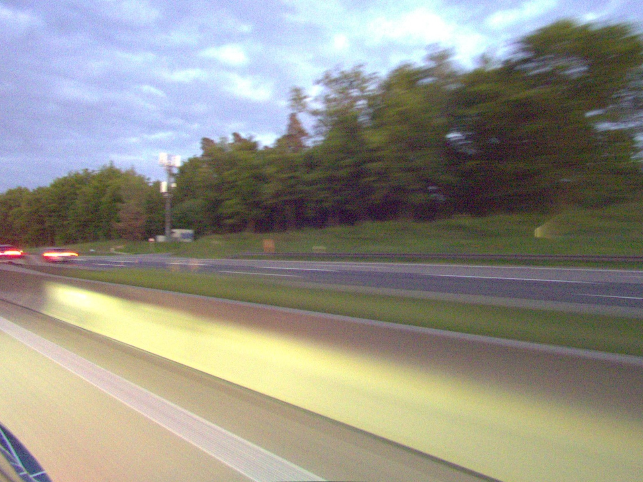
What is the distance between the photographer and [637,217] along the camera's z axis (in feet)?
85.4

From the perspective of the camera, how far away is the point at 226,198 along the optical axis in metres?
51.9

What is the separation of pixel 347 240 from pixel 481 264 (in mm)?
16200

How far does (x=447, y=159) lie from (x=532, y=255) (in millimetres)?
17271

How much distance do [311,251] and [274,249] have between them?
6784 mm

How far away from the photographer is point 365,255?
33.9 meters

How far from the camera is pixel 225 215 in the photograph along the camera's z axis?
5620cm

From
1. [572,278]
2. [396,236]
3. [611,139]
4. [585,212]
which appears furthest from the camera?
[396,236]

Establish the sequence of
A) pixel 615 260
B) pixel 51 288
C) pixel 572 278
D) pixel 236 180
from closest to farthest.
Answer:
pixel 51 288, pixel 572 278, pixel 615 260, pixel 236 180

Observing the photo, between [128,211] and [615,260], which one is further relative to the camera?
[128,211]

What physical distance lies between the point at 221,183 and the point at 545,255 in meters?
46.1

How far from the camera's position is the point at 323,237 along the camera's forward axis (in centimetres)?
4486

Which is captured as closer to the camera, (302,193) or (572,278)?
(572,278)

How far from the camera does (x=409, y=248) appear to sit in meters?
32.8

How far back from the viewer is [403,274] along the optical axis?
20.0 metres

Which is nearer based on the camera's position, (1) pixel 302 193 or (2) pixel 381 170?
(2) pixel 381 170

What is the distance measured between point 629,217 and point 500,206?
14.4 meters

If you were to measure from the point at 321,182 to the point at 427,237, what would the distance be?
14631 mm

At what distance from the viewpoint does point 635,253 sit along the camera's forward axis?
72.8 ft

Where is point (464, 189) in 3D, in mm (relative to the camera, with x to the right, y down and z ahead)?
(14225, -5007, 39839)

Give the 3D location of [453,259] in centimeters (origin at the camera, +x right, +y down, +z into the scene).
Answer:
(902, 121, 2728)

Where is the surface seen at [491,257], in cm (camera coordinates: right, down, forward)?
(1089, 101, 2563)

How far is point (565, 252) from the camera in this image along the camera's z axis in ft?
80.2
